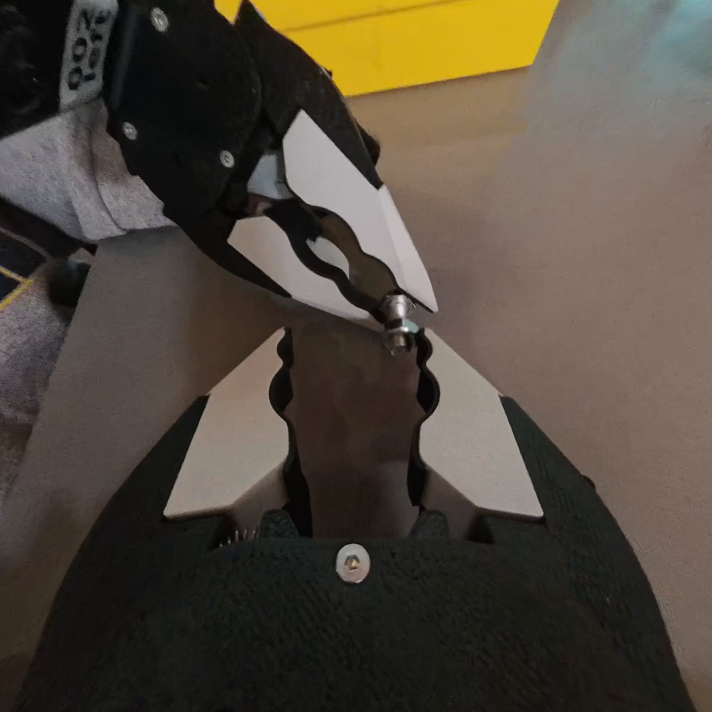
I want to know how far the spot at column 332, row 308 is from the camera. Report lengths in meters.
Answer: 0.157 meters
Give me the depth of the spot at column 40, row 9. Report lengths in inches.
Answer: 2.8 inches
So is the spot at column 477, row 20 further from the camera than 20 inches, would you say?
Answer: No
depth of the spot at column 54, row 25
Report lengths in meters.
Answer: 0.076 meters
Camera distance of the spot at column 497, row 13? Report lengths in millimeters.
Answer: 227 millimeters
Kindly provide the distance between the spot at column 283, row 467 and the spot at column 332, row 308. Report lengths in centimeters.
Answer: 10.0 centimeters
